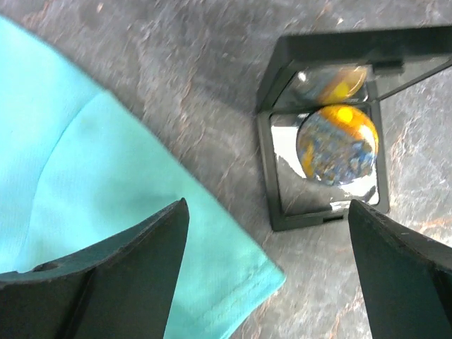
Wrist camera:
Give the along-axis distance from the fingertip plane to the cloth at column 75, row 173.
Approx. 1.1 cm.
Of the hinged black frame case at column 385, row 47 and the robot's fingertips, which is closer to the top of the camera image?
The hinged black frame case at column 385, row 47 is nearer the top of the camera image than the robot's fingertips.
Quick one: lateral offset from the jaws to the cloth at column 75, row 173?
It comes to 9.2 cm left.
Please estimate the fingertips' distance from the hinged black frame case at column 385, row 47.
8.7 cm in a straight line.
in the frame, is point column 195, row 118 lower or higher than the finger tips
In the frame, point column 195, row 118 appears higher than the finger tips.
